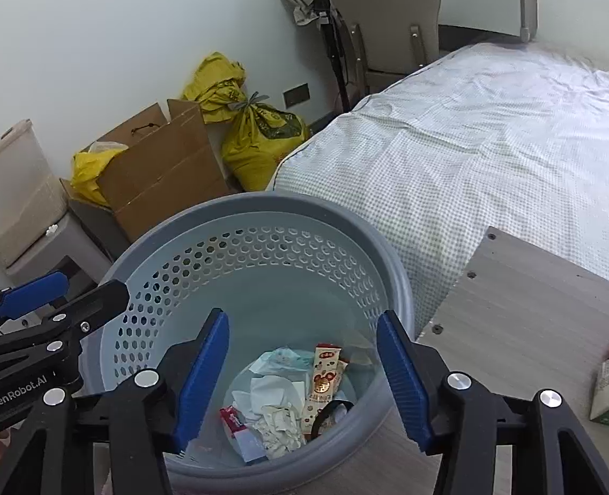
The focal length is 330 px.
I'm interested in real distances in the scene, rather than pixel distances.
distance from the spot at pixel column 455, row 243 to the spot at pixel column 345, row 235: 18 cm.
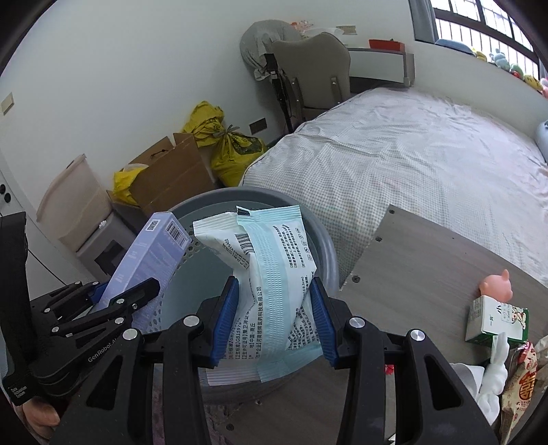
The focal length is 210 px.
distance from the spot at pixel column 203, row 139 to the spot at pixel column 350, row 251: 109 cm.
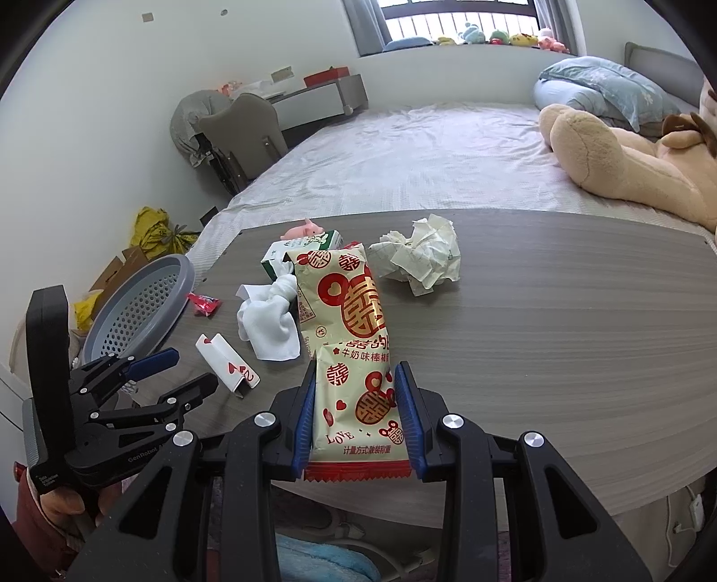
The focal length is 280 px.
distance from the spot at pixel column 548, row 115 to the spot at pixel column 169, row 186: 185 cm.
